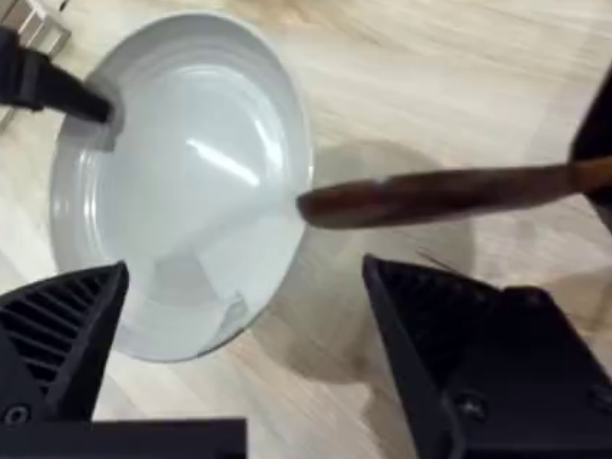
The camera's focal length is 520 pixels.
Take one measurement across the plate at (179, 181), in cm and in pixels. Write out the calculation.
Actual span ≈ 17.2 cm
Edges: (181, 15), (181, 359)
Span in the image = 359 − 15 = 344 px
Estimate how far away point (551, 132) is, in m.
0.332
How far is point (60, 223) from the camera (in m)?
0.315
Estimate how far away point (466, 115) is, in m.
0.368
